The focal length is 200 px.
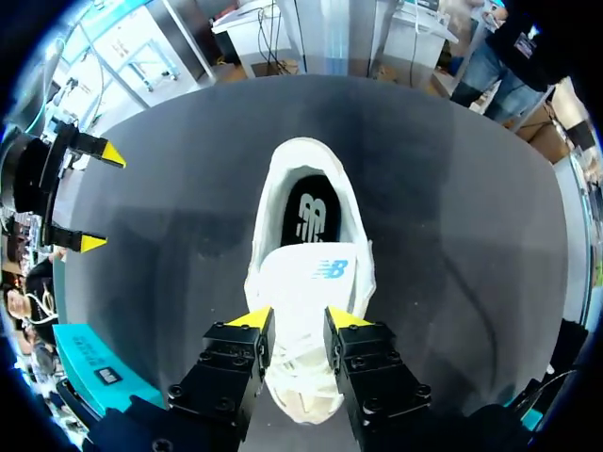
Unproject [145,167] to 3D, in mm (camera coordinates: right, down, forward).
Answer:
(-322, -132, 308)

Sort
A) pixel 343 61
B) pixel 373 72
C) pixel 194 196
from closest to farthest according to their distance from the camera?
1. pixel 194 196
2. pixel 343 61
3. pixel 373 72

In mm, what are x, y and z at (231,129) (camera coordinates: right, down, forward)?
(-115, -169, 290)

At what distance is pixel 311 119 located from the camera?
27.4 centimetres

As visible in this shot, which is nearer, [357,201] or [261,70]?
[357,201]

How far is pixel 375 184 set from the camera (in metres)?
0.241

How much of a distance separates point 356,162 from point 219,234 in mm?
209

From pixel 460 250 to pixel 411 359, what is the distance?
0.160m

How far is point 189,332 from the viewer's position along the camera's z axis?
9.08 inches

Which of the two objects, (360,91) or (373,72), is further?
(373,72)

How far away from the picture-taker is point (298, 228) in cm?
19.7

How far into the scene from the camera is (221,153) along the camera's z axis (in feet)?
0.922

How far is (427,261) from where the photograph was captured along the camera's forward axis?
0.213m

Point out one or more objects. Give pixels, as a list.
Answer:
- white tongue (316, 282)

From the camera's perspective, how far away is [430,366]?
0.180 meters

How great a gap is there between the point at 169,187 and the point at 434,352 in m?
0.481

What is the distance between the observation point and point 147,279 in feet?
0.842

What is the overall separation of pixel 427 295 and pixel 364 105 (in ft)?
0.978
